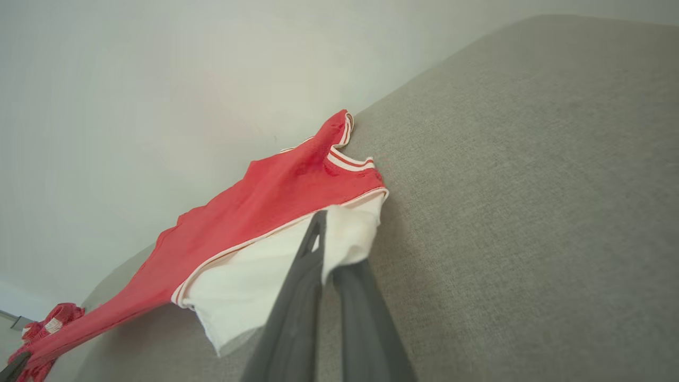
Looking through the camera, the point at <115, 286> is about forty-nine centimetres away.
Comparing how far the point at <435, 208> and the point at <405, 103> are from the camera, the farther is the point at <405, 103>.
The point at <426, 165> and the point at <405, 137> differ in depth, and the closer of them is the point at <426, 165>.
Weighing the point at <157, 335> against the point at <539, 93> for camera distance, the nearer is the point at <539, 93>.
